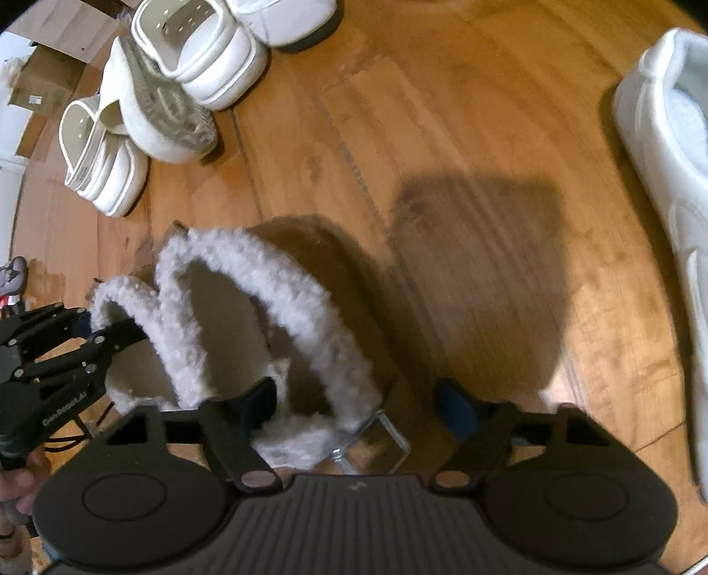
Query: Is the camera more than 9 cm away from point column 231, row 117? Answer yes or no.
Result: Yes
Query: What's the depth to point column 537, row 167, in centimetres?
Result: 14.3 cm
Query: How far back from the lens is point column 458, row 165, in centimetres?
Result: 15.8 cm
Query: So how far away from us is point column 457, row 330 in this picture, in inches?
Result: 6.1 in
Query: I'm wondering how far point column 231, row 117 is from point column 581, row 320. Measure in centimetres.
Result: 27.5 cm
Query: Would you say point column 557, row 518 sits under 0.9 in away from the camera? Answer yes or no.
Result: No
